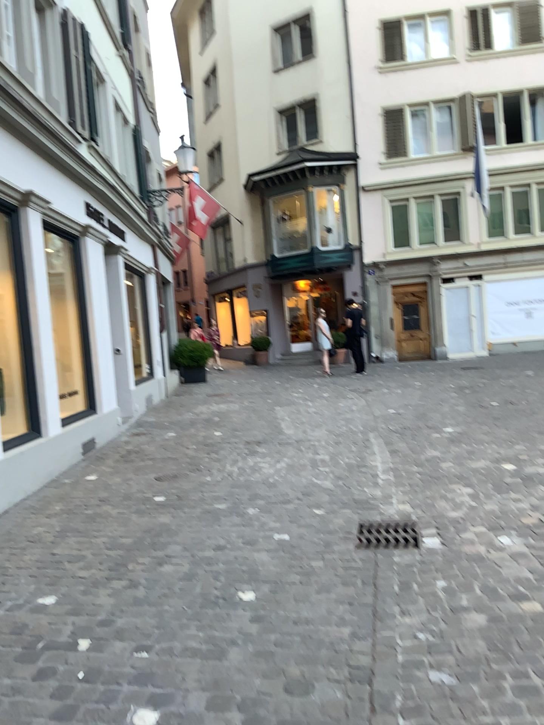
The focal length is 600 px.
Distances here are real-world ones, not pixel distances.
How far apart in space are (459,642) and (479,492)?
205 centimetres

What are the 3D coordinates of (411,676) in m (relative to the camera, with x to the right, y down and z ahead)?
(0.51, 1.16, 2.18)

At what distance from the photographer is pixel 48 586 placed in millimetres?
3164

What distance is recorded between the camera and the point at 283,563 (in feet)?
11.0

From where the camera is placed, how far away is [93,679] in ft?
7.48

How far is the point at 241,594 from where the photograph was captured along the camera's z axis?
2.95 m

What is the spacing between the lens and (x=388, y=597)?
112 inches

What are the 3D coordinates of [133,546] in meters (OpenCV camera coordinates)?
(-0.84, 1.18, 3.70)

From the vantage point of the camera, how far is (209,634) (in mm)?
2572

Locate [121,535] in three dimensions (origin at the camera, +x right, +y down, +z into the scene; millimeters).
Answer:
(-966, 1173, 3920)

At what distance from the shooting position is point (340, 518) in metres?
4.07

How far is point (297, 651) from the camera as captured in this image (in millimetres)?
2408

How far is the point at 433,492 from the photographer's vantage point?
4422 mm

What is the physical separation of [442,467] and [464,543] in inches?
62.5
